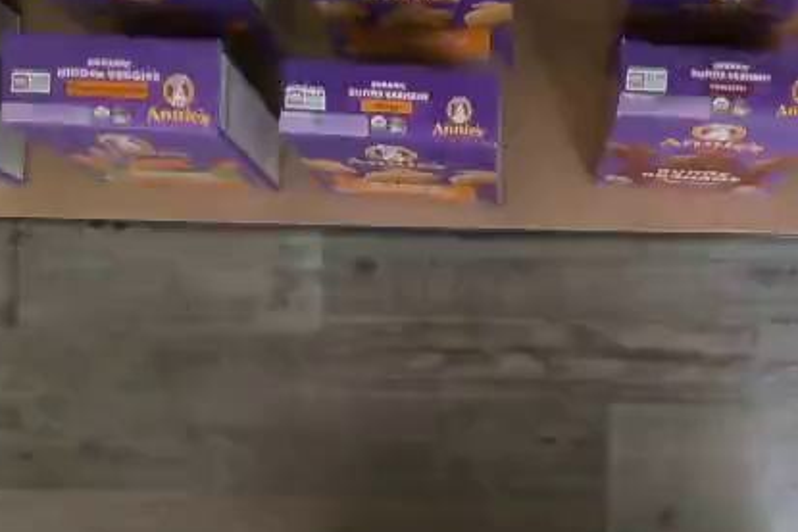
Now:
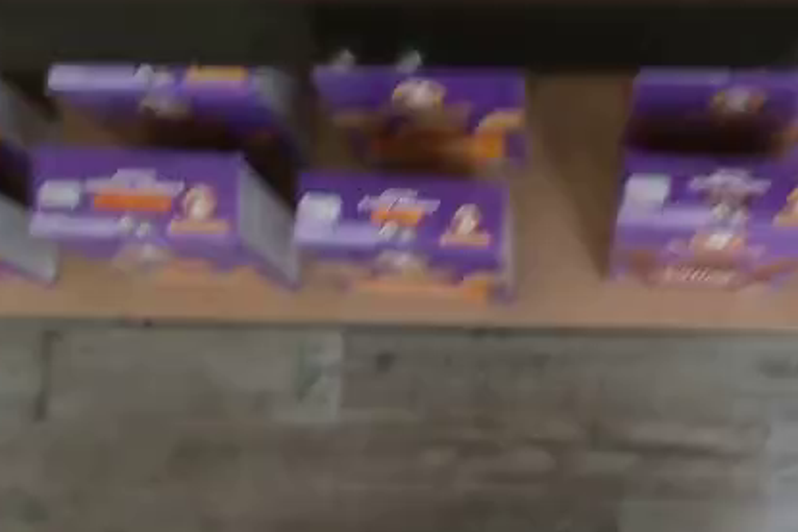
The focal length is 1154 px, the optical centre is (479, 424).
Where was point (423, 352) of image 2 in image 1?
[408, 255]
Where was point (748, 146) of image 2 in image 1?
[748, 38]
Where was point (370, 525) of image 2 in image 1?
[355, 432]
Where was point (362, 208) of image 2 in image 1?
[350, 99]
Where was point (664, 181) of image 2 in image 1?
[661, 74]
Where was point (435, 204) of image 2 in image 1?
[424, 97]
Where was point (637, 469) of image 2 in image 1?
[625, 375]
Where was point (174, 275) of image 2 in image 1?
[150, 172]
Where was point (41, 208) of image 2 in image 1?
[11, 97]
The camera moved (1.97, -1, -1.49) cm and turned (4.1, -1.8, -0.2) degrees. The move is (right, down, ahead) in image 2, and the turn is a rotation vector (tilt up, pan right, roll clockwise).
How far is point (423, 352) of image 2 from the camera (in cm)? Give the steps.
Match in image 1: (408, 255)
Lens distortion: small
Corrected for the turn = (408, 255) rotated by (-4.1, 1.8, 0.2) degrees = (445, 339)
Parallax in x = 445 - 423 = 22 px
Pixels from centre = 445 - 479 = -34 px
Depth = (focal length * move right - pixels from centre * move ahead) / parallax = (1154 * 1.97 - (-34) * (-1.49)) / 22 = (2273.38 - 50.66) / 22 = 2222.72 / 22 = 101.0 cm
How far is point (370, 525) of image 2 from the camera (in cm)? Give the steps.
Match in image 1: (355, 432)
Lens distortion: small
Corrected for the turn = (355, 432) rotated by (-4.1, 1.8, 0.2) degrees = (391, 514)
Parallax in x = 391 - 370 = 21 px
Pixels from centre = 391 - 479 = -88 px
Depth = (focal length * move right - pixels from centre * move ahead) / parallax = (1154 * 1.97 - (-88) * (-1.49)) / 21 = (2273.38 - 131.12) / 21 = 2142.26 / 21 = 102.0 cm
